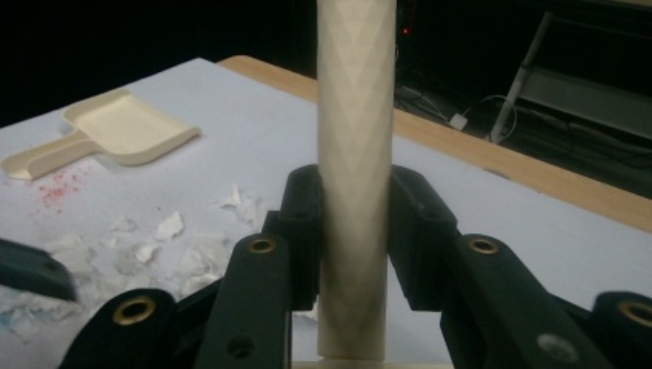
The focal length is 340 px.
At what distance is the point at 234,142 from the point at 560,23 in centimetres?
143.2

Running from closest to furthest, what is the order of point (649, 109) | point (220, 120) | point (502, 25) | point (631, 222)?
1. point (631, 222)
2. point (220, 120)
3. point (649, 109)
4. point (502, 25)

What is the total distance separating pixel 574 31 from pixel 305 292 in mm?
1628

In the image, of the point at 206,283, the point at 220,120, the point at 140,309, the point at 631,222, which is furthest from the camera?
the point at 220,120

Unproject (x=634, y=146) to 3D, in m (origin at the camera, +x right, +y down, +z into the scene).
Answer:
(1.376, -0.166, 1.479)

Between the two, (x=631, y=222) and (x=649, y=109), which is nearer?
(x=631, y=222)

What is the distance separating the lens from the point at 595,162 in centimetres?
153.9

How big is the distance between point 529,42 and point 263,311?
169.3 cm

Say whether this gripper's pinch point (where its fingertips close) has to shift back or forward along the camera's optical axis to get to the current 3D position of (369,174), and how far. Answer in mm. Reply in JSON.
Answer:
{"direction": "back", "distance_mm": 23}

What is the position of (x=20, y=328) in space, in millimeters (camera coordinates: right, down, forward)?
(-224, 106, 245)

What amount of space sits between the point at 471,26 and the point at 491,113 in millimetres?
424

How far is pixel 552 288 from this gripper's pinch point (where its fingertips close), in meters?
0.264

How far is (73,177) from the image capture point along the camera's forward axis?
36.9 cm

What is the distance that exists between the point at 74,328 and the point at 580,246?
436 mm

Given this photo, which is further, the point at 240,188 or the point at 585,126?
the point at 585,126

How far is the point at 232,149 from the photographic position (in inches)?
16.39

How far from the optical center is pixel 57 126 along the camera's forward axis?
0.442 m

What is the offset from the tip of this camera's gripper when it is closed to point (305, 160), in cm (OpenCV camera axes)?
(-3.3, -3.5, 29.2)

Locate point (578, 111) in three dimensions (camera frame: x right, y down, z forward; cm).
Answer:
(106.4, -30.5, 139.2)

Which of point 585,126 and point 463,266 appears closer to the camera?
point 463,266

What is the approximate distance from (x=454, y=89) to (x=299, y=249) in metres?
1.930

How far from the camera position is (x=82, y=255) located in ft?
0.957

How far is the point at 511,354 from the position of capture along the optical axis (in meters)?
0.049

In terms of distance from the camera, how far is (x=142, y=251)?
11.64 inches

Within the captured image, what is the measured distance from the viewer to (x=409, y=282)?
79mm

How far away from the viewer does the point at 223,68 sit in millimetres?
595

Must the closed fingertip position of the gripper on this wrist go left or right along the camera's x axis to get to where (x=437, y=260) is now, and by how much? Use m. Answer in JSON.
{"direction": "right", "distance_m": 0.017}
